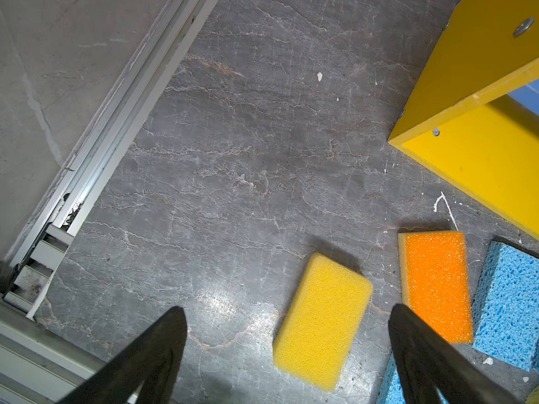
Input: If the orange-topped sponge @ (432, 251) were in the middle of the frame, which direction, left or right, would the camera turn to put the yellow sponge @ (313, 342) there instead?
[A] left [B] right
Output: [A] left
Input: Which way do you tap the orange-topped sponge @ (432, 251), right or left in this view, to close the gap between it and the yellow sponge @ (313, 342)?
[A] right [B] left
Output: [B] left
Input: If the image is revealed gradually from the bottom up, which of the yellow sponge @ (313, 342) or the orange-topped sponge @ (432, 251) appears last?
[A] the orange-topped sponge [B] the yellow sponge
Output: [A] the orange-topped sponge
